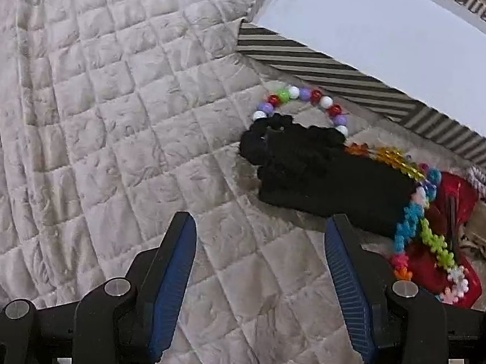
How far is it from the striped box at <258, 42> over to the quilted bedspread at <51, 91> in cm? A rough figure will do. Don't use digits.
Sixteen centimetres.
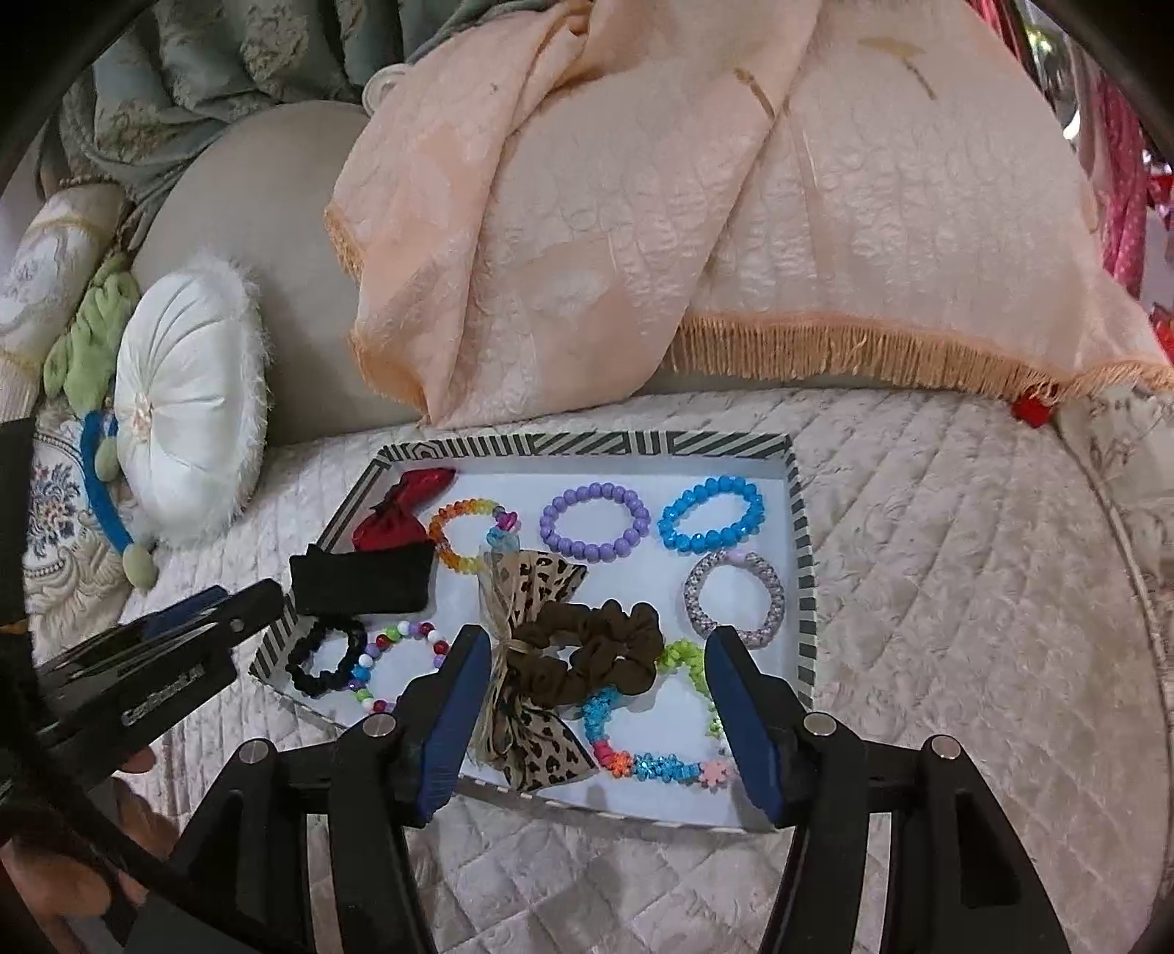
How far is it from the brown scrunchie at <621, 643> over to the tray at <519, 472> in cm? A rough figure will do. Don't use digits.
Eighteen centimetres.
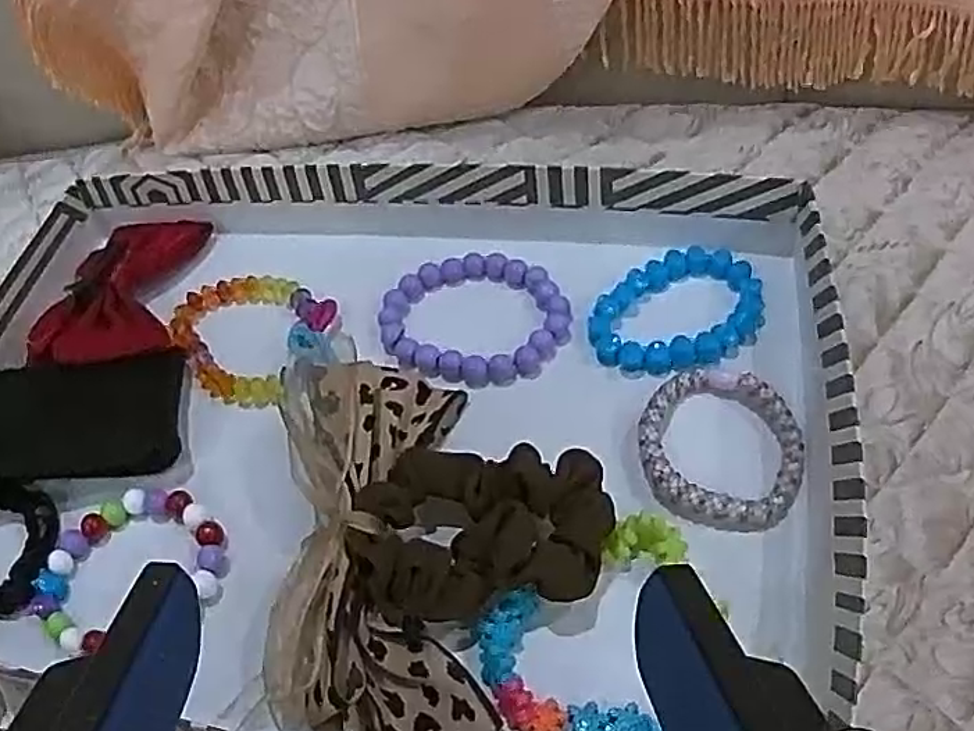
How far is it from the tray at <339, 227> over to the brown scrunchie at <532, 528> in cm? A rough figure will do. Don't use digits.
Eighteen centimetres.
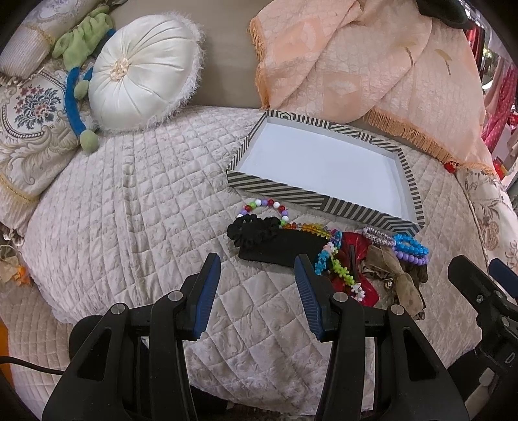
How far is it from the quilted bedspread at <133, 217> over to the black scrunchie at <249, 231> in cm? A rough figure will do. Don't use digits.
Nineteen centimetres.
